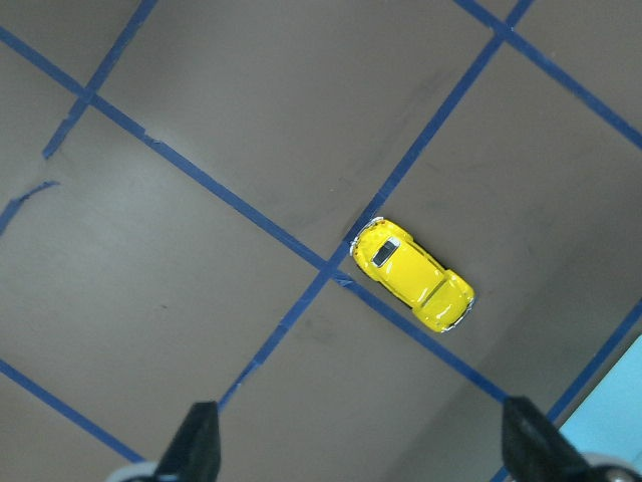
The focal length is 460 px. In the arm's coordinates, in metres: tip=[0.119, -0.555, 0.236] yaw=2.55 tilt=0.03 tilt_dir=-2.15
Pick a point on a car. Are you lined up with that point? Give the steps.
Car: pixel (439, 298)
Where the gripper would land: (338, 291)
Error right in the picture ≈ 0.081 m
Error up in the picture ≈ -0.002 m
Picture right, in the arm's axes = (cos(yaw), sin(yaw)) = (cos(2.55), sin(2.55)) = (-0.830, 0.558)
Picture up, in the arm's axes = (-sin(yaw), cos(yaw)) = (-0.558, -0.830)
Move = error right × picture right + error up × picture up = 0.081 × (-0.830, 0.558) + (-0.002) × (-0.558, -0.830) = (-0.066, 0.047) m
New position = tip + move = (0.119, -0.555) + (-0.066, 0.047) = (0.053, -0.508) m
Distance to move = √((-0.066)² + 0.047²) = 0.081 m
Lined up (within 0.02 m)? 0.081 ≥ 0.02, so no
